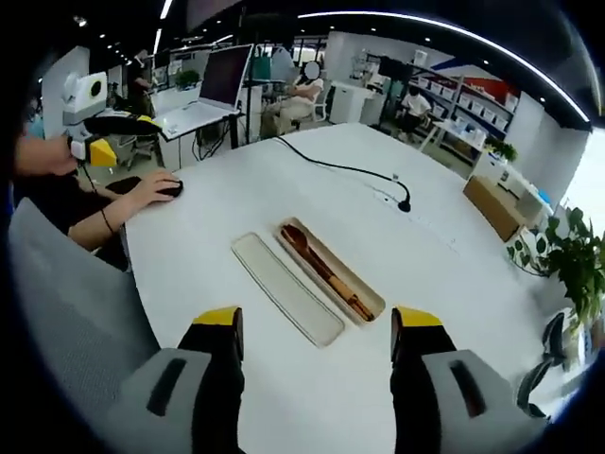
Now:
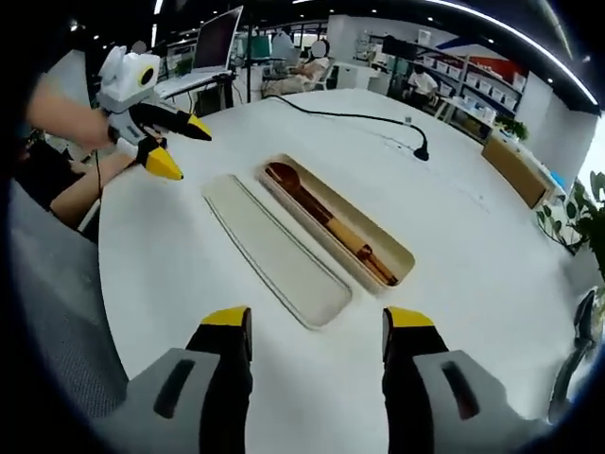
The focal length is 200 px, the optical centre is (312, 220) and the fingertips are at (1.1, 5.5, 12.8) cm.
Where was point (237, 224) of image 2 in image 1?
[263, 275]
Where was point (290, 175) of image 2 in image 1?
[300, 237]
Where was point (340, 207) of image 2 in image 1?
[337, 265]
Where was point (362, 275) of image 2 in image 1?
[351, 314]
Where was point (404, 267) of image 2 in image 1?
[379, 307]
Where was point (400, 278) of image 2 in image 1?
[376, 315]
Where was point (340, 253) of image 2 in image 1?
[337, 300]
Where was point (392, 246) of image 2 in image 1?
[371, 294]
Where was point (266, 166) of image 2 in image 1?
[281, 228]
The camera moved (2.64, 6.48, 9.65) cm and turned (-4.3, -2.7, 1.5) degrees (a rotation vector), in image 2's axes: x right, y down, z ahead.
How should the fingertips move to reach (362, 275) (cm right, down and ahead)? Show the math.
Same point in image 1: (351, 314)
Lens distortion: too large to triangulate
Estimated depth ≈ 18.1 cm
Right of the camera ≈ 4.8 cm
Down from the camera ≈ 5.2 cm
Offset = (right, down, depth) − fingertips = (4.8, 5.2, 18.1) − (1.1, 5.5, 12.8) = (3.7, -0.3, 5.3) cm
Between the fingers? no
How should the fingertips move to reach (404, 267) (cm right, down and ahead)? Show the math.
Same point in image 1: (379, 307)
Lens distortion: too large to triangulate
Estimated depth ≈ 17.7 cm
Right of the camera ≈ 8.9 cm
Down from the camera ≈ 4.5 cm
Offset = (right, down, depth) − fingertips = (8.9, 4.5, 17.7) − (1.1, 5.5, 12.8) = (7.8, -1.0, 4.9) cm
Between the fingers? no
